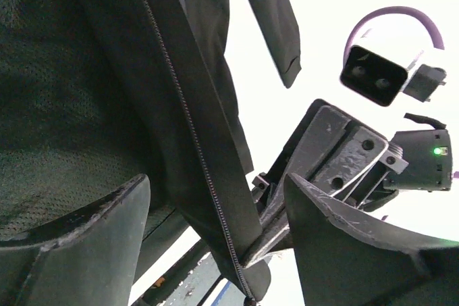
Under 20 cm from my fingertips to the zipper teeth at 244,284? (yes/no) Yes
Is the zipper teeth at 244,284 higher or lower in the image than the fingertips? Lower
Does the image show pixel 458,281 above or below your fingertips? Below
